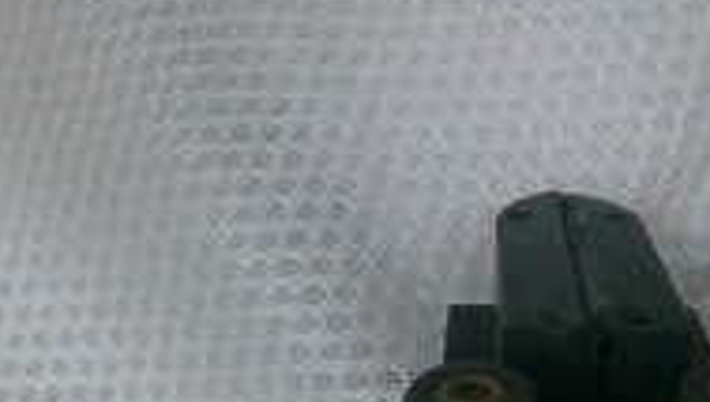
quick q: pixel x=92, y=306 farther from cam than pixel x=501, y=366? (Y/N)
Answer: Y.
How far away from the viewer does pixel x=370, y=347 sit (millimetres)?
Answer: Roughly 103 millimeters.
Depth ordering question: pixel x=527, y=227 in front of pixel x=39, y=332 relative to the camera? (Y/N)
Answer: Y.
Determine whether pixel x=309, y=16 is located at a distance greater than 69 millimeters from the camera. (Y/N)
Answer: Y.
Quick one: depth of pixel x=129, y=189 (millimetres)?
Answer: Roughly 123 millimeters.
